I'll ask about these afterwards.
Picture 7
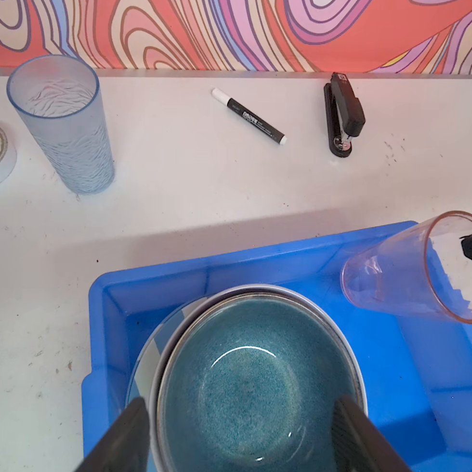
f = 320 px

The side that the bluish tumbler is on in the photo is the left.
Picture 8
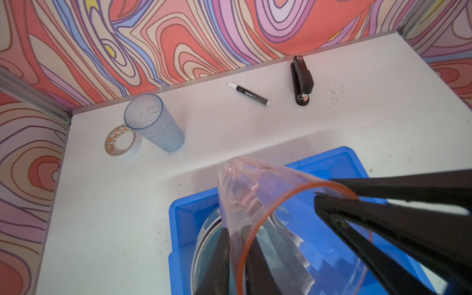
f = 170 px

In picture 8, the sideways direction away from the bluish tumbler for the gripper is right.
